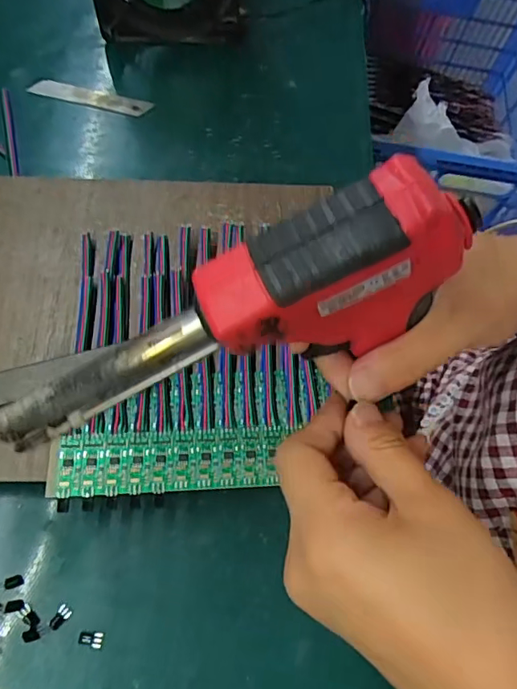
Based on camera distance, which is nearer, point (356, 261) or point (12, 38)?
point (356, 261)

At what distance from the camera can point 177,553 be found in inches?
11.11

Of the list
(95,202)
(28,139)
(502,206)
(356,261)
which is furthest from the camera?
(502,206)

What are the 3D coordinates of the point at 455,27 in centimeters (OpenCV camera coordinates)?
(47.5, -76.3, 123.0)

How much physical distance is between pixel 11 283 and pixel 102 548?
0.166 meters

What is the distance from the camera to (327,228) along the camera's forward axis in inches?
6.10

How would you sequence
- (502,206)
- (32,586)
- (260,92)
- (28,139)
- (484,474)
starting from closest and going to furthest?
(484,474)
(32,586)
(28,139)
(260,92)
(502,206)

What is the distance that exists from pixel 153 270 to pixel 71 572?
0.178 meters

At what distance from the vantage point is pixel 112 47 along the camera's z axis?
0.449m

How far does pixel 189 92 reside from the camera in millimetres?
437

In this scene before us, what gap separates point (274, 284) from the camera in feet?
0.508

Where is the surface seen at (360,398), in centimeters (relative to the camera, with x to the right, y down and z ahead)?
(4.3, 2.3, 21.7)

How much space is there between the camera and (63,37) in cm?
44.3

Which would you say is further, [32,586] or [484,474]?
[32,586]

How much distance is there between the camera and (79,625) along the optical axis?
0.266 meters

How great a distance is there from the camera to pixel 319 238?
0.507 ft

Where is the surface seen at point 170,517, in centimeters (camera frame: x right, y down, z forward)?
(-5.0, 9.9, 29.1)

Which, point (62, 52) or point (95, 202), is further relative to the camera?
point (62, 52)

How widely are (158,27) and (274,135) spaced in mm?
145

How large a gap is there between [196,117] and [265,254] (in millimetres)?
312

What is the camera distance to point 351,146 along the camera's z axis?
41.7 centimetres

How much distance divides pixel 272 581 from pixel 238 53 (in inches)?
16.54

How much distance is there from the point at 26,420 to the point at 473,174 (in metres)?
0.854
